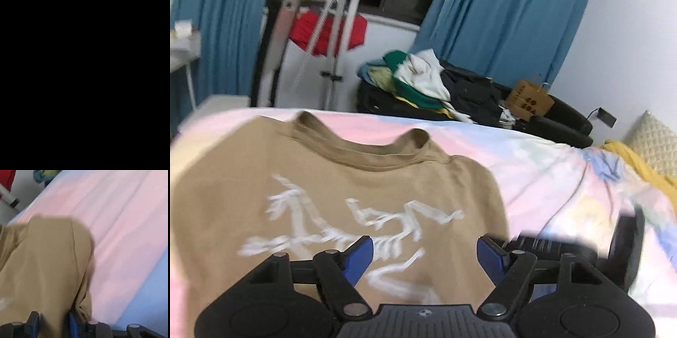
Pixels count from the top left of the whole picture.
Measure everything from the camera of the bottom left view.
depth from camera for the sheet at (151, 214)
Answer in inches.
6.2 inches.
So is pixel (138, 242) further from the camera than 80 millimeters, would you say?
Yes.
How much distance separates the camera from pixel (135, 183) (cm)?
19.8 centimeters.
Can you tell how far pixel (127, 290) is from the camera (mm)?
130 millimeters.
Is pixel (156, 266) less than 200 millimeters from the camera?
Yes.
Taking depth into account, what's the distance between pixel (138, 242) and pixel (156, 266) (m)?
0.030 meters.
